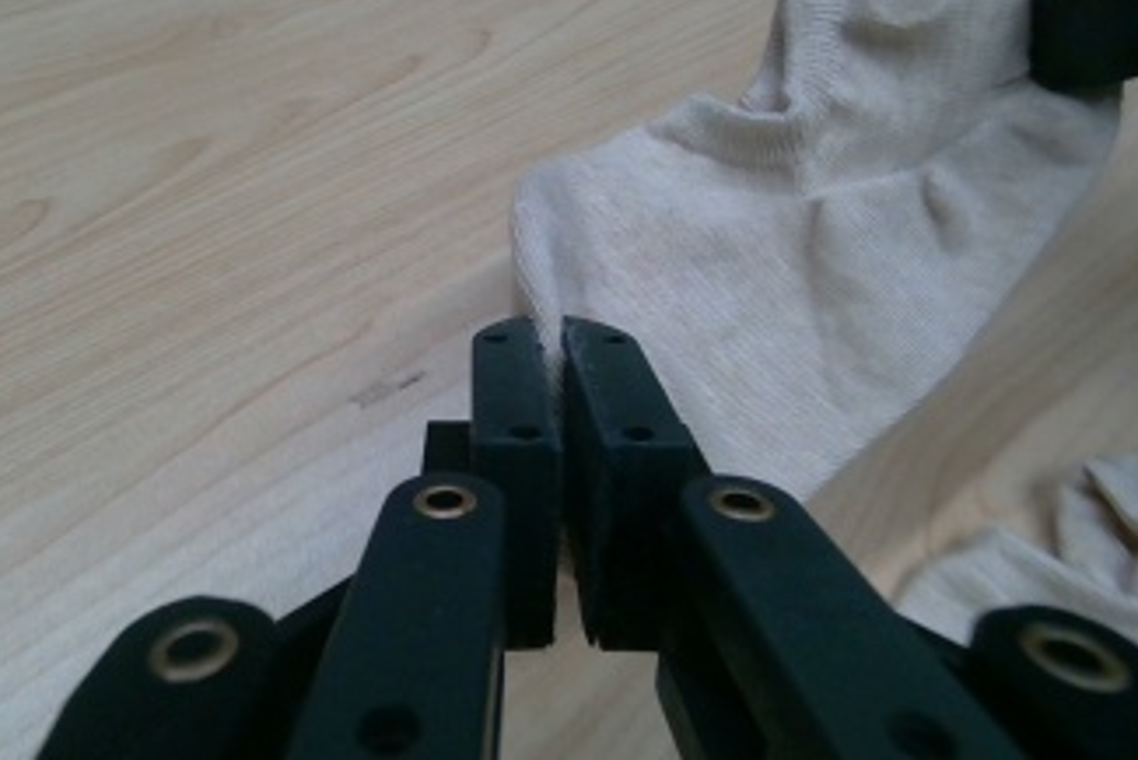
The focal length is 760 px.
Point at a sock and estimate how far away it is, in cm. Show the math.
Location: (800, 229)
Edge pixels: (742, 98), (944, 371)
Span in pixels = √((944 − 742)² + (371 − 98)²) = 340 px
Physical span ≈ 7.1 cm
Distance from the camera = focal length × physical span / span in pixels = 760 × 7.1 / 340 = 15.9 cm
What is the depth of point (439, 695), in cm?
5.1
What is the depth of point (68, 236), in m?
0.212
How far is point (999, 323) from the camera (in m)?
0.211
